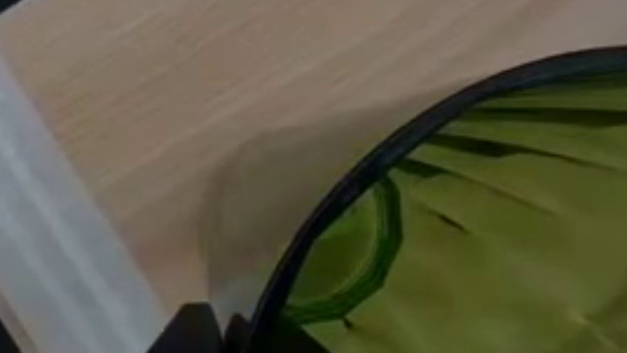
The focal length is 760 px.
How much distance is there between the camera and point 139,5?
245 millimetres

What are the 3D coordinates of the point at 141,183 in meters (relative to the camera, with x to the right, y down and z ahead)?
(-0.056, 0.002, 0.241)

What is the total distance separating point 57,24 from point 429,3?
12.3 cm

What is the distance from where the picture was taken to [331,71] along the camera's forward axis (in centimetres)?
25.7

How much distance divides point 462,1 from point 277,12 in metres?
0.061

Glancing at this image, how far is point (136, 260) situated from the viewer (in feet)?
0.784

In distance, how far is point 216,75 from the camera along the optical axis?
24.9cm

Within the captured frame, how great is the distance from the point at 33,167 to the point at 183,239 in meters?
0.054

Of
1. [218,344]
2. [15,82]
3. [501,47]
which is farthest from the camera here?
[501,47]

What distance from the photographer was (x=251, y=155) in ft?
0.817

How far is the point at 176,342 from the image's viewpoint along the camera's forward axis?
0.288ft

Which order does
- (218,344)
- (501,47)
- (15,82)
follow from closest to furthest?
(218,344) → (15,82) → (501,47)

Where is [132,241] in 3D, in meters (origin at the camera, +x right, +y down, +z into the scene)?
(-0.059, 0.021, 0.239)

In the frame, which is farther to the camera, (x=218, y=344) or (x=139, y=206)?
(x=139, y=206)

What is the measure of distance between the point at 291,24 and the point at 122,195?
0.079 meters

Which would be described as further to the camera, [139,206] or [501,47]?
[501,47]

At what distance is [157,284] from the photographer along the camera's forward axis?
0.240 meters

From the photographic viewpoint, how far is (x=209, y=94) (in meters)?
0.248

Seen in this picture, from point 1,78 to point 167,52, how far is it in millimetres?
55

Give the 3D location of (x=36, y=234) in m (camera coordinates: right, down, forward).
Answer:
(-0.089, 0.019, 0.233)

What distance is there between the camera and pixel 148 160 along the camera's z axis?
24.2 cm

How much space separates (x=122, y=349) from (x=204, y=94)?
87 mm
